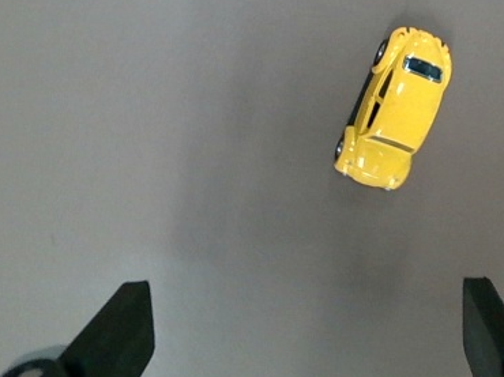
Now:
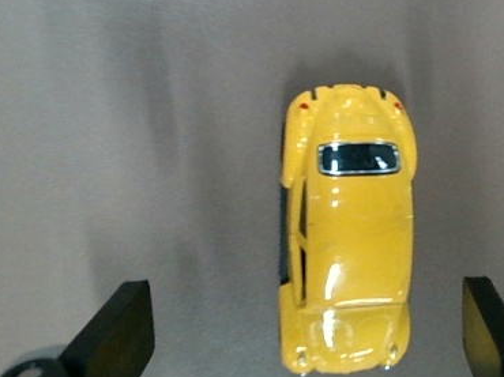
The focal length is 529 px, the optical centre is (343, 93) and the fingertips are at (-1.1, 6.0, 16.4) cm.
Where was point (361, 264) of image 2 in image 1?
[403, 120]
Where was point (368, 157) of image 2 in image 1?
[427, 70]
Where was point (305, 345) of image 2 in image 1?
[350, 158]
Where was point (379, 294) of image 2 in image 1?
[405, 141]
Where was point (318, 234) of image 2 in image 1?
[389, 97]
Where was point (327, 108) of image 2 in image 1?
[413, 38]
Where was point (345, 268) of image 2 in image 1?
[395, 119]
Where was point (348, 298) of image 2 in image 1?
[390, 136]
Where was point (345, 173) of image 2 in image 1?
[412, 72]
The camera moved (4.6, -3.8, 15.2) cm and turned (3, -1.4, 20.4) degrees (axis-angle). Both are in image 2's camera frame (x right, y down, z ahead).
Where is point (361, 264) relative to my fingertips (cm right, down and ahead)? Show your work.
Match in image 1: (403, 120)
Lens distortion: small
Corrected for the turn = (403, 120) rotated by (-3, 1.4, -20.4) degrees = (427, 122)
Parallax in y = 122 - 264 = -142 px
Pixels from centre = 122 - 93 = 29 px
Depth = (focal length * move down - pixels from centre * move ahead) / parallax = (529 * (-3.8) - 29 * 15.2) / (-142) = (-2010.2 - 440.8) / (-142) = -2451 / (-142) = 17.3 cm
Right of the camera = (x - centre x) * depth / focal length = (361 - 343) * 17.3 / 529 = 0.6 cm
Down from the camera = (y - centre y) * depth / focal length = (264 - 93) * 17.3 / 529 = 5.6 cm
Offset = (right, down, depth) - fingertips = (0.6, 5.6, 17.3) - (-1.1, 6.0, 16.4) = (1.7, -0.4, 0.9) cm
Between the fingers? maybe
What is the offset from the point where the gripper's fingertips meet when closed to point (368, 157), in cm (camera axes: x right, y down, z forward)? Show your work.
Match in image 1: (427, 70)
Lens distortion: small
Corrected for the turn = (427, 70) rotated by (-3, 1.4, -20.4) degrees = (431, 67)
Parallax in y = 67 - 157 = -90 px
Pixels from centre = 67 - 93 = -26 px
Depth = (focal length * move down - pixels from centre * move ahead) / parallax = (529 * (-3.8) - (-26) * 15.2) / (-90) = (-2010.2 - (-395.2)) / (-90) = -1615 / (-90) = 17.9 cm
Right of the camera = (x - centre x) * depth / focal length = (368 - 343) * 17.9 / 529 = 0.8 cm
Down from the camera = (y - centre y) * depth / focal length = (157 - 93) * 17.9 / 529 = 2.2 cm
Offset = (right, down, depth) - fingertips = (0.8, 2.2, 17.9) - (-1.1, 6.0, 16.4) = (1.9, -3.8, 1.5) cm
Between the fingers? no
